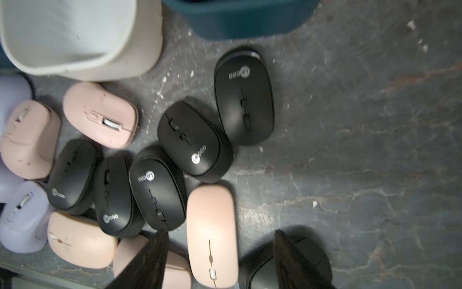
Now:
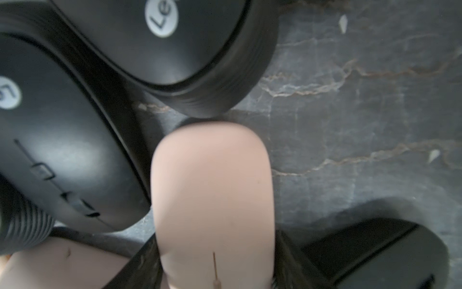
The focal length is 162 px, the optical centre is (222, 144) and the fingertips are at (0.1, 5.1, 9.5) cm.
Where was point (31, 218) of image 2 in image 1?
[138, 221]
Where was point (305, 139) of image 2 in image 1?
[253, 193]
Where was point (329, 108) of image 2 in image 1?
[261, 180]
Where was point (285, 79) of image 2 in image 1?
[241, 168]
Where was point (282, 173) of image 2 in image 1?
[244, 209]
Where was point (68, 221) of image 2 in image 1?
[153, 222]
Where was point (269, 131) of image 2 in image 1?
[237, 189]
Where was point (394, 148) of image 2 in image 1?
[294, 199]
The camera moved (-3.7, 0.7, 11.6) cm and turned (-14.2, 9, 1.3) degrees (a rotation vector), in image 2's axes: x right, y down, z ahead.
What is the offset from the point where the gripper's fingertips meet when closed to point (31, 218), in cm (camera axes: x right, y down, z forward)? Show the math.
In image 1: (138, 221)
Lens distortion: small
With the camera's turn undone = (138, 221) rotated by (14.2, -9, -1.3) degrees = (113, 183)
Shift in x = 113 - 31 = 82 px
Pixels from centre = 113 - 222 = -109 px
Depth = (focal length · move right - pixels from centre · move ahead) / shift = (162 · (-3.7) - (-109) · 11.6) / 82 = (-599.4 - (-1264.4)) / 82 = 665 / 82 = 8.1 cm
Right of the camera ≈ -9.5 cm
Down from the camera ≈ 3.5 cm
From the fingertips = (right, down, depth) - fingertips = (-9.5, 3.5, 8.1) - (0.1, 5.1, 9.5) = (-9.6, -1.6, -1.4) cm
Between the fingers? no
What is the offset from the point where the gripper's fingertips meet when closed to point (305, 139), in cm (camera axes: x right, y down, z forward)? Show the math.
In image 1: (253, 193)
Lens distortion: small
With the camera's turn undone = (253, 193) rotated by (14.2, -9, -1.3) degrees = (227, 151)
Shift in x = 227 - 305 = -78 px
Pixels from centre = 227 - 222 = 5 px
Depth = (focal length · move right - pixels from centre · move ahead) / shift = (162 · (-3.7) - 5 · 11.6) / (-78) = (-599.4 - 58) / (-78) = -657.4 / (-78) = 8.4 cm
Right of the camera = (x - centre x) · depth / focal length = (305 - 222) · 8.4 / 162 = 4.3 cm
Down from the camera = (y - centre y) · depth / focal length = (139 - 144) · 8.4 / 162 = -0.3 cm
From the fingertips = (right, down, depth) - fingertips = (4.3, -0.3, 8.4) - (0.1, 5.1, 9.5) = (4.2, -5.4, -1.1) cm
Between the fingers? no
